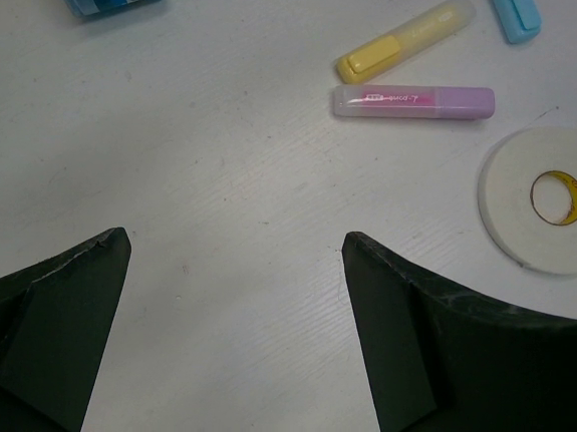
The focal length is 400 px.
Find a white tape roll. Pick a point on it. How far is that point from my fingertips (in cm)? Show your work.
Where the fingertips would meet: pixel (234, 239), depth ≈ 14.9 cm
White tape roll: pixel (542, 242), depth ≈ 28.4 cm
Ahead = object depth − fingertip depth = 28.4 − 14.9 = 13.5 cm
Right of the fingertips ≈ 22.0 cm
Down from the fingertips ≈ 1.7 cm
Total distance = √(ahead² + right² + down²) = √(13.5² + 22.0² + 1.7²) = 25.9 cm
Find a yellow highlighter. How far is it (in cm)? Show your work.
Position in the image: (447, 18)
Edges: (399, 26), (414, 54)
Span in pixels = √((414 − 399)² + (54 − 26)²) = 32 px
True span ≈ 2.4 cm
Distance = focal length × true span ÷ span in pixels = 400 × 2.4 ÷ 32 = 30.0 cm
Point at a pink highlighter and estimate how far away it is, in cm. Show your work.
Position in the image: (354, 100)
Edges: (333, 100), (494, 104)
Span in pixels = √((494 − 333)² + (104 − 100)²) = 161 px
True span ≈ 11.7 cm
Distance = focal length × true span ÷ span in pixels = 400 × 11.7 ÷ 161 = 29.1 cm
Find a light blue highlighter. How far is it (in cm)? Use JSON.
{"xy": [515, 6], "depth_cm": 30.0}
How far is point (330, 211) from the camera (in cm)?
29.0
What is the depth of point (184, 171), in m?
0.289
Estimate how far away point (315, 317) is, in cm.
28.0
